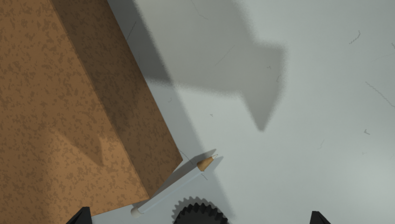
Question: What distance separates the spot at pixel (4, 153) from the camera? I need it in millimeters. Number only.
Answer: 189

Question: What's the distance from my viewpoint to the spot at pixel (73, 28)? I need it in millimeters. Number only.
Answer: 157

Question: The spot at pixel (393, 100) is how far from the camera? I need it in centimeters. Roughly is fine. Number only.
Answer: 16

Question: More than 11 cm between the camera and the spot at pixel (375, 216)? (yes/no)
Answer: Yes.

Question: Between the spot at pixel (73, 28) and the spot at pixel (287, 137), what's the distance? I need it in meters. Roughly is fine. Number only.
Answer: 0.16

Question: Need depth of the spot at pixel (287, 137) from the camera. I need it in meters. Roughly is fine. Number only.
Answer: 0.19

